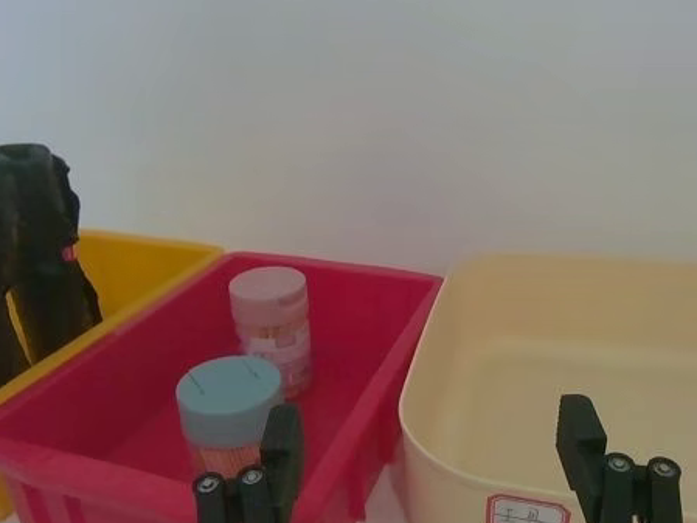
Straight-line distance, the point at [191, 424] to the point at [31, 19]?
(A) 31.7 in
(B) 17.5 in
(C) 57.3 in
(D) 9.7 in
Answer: B
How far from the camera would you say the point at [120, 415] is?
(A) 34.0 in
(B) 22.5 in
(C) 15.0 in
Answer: C
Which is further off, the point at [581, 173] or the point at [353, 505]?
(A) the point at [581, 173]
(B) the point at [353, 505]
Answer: A
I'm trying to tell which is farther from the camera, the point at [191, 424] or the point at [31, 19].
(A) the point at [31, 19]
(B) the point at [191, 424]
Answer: A
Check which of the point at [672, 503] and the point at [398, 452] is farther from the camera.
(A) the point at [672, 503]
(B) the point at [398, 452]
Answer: B
